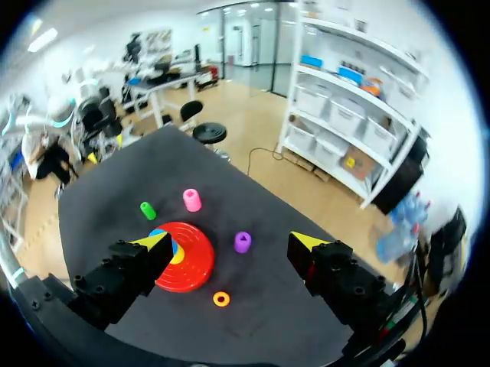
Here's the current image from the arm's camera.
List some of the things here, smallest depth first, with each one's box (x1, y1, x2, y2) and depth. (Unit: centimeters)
1. orange ring: [213, 291, 230, 307], 25.9 cm
2. yellow disc: [170, 244, 185, 265], 29.2 cm
3. red round plate: [156, 222, 214, 293], 30.0 cm
4. purple cylinder: [234, 232, 252, 254], 33.3 cm
5. green cylinder: [140, 202, 156, 220], 36.9 cm
6. pink cylinder: [183, 189, 201, 212], 38.4 cm
7. white storage bin: [329, 97, 365, 136], 95.4 cm
8. white storage bin: [296, 86, 332, 117], 112.5 cm
9. cardboard box: [341, 146, 376, 180], 121.8 cm
10. white storage bin: [314, 140, 347, 171], 129.6 cm
11. white storage bin: [316, 129, 349, 156], 130.1 cm
12. black stool: [180, 100, 230, 161], 134.0 cm
13. white storage bin: [288, 125, 315, 152], 143.7 cm
14. cardboard box: [313, 167, 331, 182], 146.5 cm
15. cardboard box: [296, 158, 315, 172], 155.7 cm

